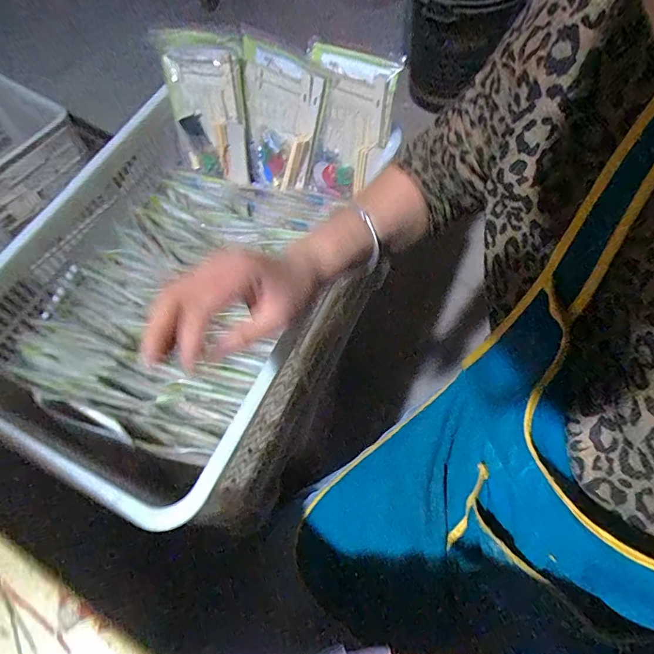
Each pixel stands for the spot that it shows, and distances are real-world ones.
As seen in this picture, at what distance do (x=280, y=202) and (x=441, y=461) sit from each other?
1.596 ft

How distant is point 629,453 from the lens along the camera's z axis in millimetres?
239

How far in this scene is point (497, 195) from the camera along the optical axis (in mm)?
280

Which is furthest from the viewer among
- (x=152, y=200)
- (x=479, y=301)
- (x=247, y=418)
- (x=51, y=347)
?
(x=479, y=301)

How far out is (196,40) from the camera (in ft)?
2.14

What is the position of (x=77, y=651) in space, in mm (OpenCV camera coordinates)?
(-160, 209, 278)

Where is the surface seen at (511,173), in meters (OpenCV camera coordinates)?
(0.112, -0.093, 0.262)

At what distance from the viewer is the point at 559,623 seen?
38.8 cm

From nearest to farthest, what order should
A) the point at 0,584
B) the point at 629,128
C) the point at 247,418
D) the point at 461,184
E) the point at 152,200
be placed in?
the point at 629,128
the point at 0,584
the point at 461,184
the point at 247,418
the point at 152,200

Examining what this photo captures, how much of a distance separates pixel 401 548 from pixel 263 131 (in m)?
0.63

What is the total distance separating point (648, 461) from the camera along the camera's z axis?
0.737 feet

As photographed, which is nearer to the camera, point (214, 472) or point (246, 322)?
point (246, 322)

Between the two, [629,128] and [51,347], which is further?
[51,347]

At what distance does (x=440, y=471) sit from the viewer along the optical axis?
46.0cm

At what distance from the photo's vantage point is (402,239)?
428 mm

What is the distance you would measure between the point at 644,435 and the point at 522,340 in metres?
0.09

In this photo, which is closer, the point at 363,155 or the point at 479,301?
the point at 363,155

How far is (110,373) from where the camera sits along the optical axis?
0.59 meters

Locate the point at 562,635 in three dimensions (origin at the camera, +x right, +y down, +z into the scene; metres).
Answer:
(0.208, 0.272, 0.382)

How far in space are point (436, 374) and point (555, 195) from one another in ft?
2.94

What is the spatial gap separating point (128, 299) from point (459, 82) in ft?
1.90

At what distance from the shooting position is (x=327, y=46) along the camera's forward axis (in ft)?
1.99

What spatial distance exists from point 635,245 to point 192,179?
703 mm
